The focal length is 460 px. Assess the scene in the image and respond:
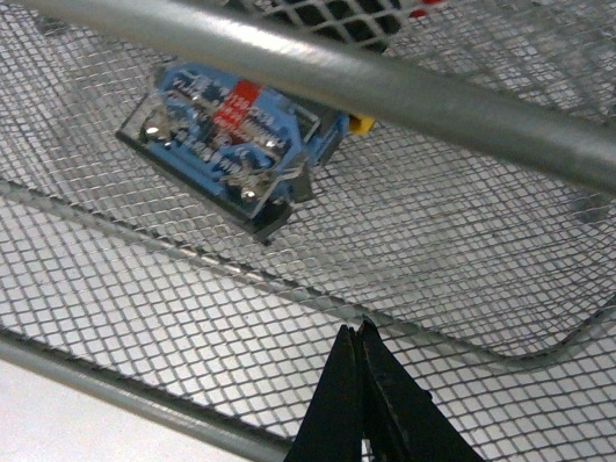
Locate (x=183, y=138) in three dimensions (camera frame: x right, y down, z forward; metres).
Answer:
(-0.030, -0.022, 0.110)

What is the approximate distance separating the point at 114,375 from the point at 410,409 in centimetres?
7.1

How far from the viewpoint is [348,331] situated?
0.097m

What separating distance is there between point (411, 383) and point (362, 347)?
1.4 cm

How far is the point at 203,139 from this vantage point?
0.109 m

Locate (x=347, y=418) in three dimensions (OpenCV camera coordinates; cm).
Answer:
(0.6, 2.9, 7.1)

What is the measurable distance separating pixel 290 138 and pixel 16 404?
6.87 inches

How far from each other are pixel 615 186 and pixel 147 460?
18.8 cm

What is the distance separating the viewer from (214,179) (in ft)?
0.355

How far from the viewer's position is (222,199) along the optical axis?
10.8 cm

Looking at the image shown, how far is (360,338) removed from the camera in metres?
0.094

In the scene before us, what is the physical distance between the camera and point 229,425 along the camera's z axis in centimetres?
10.0

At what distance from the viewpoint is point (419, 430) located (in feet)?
0.226

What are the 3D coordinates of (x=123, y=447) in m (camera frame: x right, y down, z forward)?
(-0.075, 0.089, 0.186)

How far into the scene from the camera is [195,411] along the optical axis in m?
0.101

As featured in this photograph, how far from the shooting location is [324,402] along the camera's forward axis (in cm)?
7.5

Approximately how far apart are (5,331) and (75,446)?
9.3 centimetres
